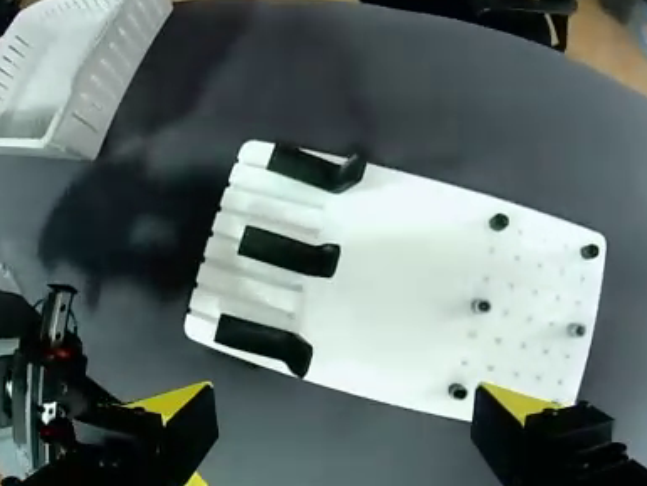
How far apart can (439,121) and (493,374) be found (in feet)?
0.637

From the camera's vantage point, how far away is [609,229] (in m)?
0.221

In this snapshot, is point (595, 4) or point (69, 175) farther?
point (595, 4)

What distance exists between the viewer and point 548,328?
0.690 feet

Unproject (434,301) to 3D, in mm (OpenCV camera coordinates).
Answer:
(74, 39, 227)

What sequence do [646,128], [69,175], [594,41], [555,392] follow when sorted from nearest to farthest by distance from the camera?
1. [555,392]
2. [646,128]
3. [69,175]
4. [594,41]

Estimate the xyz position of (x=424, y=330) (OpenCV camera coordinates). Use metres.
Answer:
(0.066, 0.058, 0.225)

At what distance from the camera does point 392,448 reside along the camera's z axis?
8.53 inches

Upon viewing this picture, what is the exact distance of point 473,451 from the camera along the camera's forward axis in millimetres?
207

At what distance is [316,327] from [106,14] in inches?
13.48

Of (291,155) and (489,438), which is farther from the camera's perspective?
(291,155)

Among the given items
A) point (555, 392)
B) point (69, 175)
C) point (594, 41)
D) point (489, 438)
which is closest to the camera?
point (489, 438)

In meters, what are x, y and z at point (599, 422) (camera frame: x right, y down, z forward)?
(0.063, 0.041, 0.056)

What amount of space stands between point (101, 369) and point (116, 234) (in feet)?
0.398

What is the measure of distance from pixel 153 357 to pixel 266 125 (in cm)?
20.9

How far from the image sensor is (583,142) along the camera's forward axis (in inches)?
9.41

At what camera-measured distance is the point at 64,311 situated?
133 mm

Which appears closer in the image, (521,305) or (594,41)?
(521,305)

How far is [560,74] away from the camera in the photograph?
25.6 cm

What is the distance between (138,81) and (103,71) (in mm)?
50

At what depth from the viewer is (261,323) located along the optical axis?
0.224m

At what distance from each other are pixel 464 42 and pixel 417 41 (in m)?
0.045

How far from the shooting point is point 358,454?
219mm
